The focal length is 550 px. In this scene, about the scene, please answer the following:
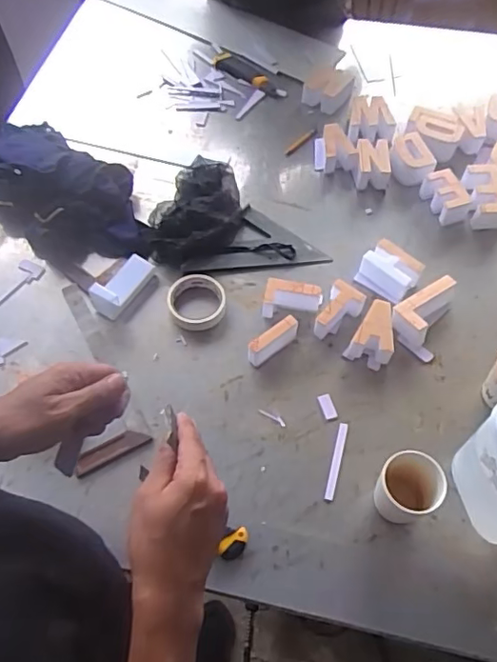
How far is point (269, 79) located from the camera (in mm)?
1160

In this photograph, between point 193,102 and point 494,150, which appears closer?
point 494,150

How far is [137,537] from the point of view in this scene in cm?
41.3

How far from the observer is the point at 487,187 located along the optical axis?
0.952m

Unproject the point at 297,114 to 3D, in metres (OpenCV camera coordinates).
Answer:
(0.098, -0.434, 1.111)

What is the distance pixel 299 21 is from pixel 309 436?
1.015 metres

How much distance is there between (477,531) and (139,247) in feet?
2.145

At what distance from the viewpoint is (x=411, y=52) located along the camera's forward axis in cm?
121.2

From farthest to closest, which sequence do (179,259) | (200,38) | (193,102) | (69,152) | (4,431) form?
1. (200,38)
2. (193,102)
3. (69,152)
4. (179,259)
5. (4,431)

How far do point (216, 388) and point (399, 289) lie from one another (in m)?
0.324

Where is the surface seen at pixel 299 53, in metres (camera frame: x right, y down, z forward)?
(0.112, -0.611, 1.218)

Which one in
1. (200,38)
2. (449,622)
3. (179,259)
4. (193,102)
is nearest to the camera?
(449,622)

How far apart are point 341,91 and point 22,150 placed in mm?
636

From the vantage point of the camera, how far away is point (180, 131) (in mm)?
1108

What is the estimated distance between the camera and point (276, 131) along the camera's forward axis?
1.085 metres

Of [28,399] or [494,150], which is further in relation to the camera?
[494,150]

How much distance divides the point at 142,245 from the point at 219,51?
0.567 metres

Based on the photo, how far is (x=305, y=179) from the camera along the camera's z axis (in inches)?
40.56

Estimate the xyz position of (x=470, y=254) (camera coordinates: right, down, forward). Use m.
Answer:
(0.374, -0.128, 0.938)

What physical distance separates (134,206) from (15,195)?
0.204 meters

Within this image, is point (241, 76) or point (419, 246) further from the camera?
point (241, 76)

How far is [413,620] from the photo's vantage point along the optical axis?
660 mm

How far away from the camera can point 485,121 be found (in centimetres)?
102.6
